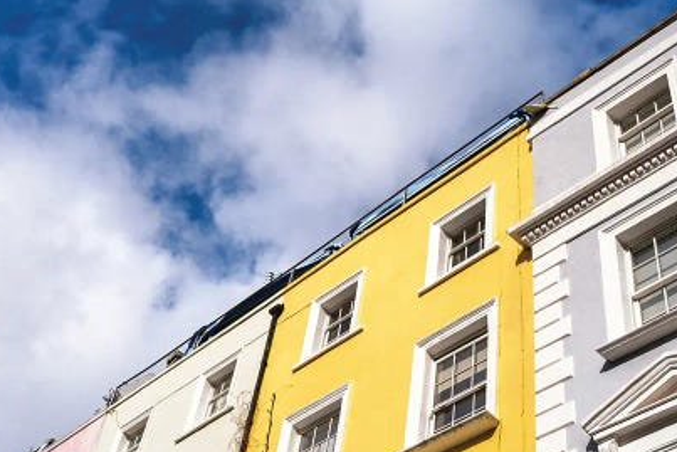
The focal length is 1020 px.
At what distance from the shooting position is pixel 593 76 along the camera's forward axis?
17330mm

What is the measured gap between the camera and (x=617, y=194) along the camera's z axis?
47.3ft

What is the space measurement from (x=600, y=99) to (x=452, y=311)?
4350mm

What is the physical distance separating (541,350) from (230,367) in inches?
373

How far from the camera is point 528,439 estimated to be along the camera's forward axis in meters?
12.4

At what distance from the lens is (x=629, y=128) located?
52.9ft

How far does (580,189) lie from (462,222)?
3.39m

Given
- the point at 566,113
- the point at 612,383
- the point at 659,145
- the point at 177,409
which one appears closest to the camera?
the point at 612,383

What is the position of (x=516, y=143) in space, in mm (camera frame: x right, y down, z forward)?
(3113, -1436, 17783)

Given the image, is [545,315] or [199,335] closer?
[545,315]

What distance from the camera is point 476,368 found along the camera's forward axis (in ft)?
47.7

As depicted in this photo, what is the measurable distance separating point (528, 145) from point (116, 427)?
12028 millimetres

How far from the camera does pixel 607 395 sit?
11849mm

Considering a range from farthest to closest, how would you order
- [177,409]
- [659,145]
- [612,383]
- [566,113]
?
[177,409]
[566,113]
[659,145]
[612,383]

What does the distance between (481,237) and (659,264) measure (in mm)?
4399

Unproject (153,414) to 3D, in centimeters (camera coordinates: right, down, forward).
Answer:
(-408, 416, 2243)

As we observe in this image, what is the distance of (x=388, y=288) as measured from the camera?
17854mm

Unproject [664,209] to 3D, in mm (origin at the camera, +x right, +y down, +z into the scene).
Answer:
(4316, -221, 13449)

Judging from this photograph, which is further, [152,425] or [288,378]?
[152,425]

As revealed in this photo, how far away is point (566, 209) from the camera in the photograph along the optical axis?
14.9 m

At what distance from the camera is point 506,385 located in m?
13.4

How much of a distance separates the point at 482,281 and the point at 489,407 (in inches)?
109

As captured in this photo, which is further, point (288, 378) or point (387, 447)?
point (288, 378)
